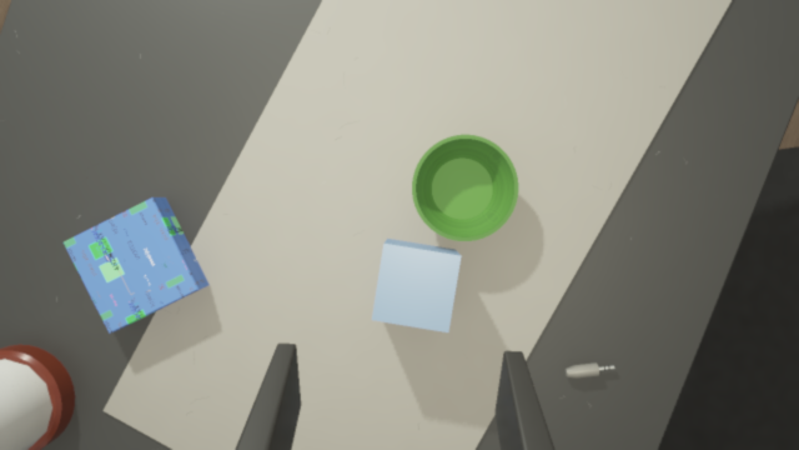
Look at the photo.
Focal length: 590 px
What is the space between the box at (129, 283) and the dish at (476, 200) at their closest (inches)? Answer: 7.1 inches
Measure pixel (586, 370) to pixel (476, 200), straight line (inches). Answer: 6.4 inches
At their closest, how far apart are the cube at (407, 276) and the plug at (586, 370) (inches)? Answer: 4.2 inches
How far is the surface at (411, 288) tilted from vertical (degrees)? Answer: 90°
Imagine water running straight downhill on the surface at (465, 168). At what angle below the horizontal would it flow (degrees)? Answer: 0°
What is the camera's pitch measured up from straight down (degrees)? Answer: 3°
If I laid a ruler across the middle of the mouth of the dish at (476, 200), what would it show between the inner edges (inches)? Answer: 3.0 inches
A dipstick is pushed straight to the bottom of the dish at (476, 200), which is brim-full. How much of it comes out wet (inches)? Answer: 1.0 inches
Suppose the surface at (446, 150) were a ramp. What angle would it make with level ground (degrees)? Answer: 63°
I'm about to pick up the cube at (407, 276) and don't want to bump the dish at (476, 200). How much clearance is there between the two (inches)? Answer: 0.3 inches
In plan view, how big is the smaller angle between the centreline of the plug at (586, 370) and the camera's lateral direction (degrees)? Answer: 7°
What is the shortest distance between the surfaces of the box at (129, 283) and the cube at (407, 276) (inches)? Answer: 5.5 inches
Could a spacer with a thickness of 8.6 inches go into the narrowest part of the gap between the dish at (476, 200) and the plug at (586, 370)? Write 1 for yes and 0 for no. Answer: 0
